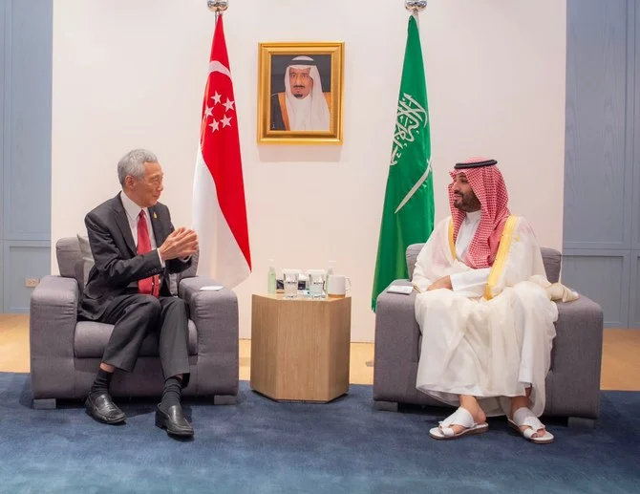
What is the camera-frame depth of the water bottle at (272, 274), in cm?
357.4
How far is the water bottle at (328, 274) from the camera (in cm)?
354.3
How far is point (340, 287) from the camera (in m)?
3.52
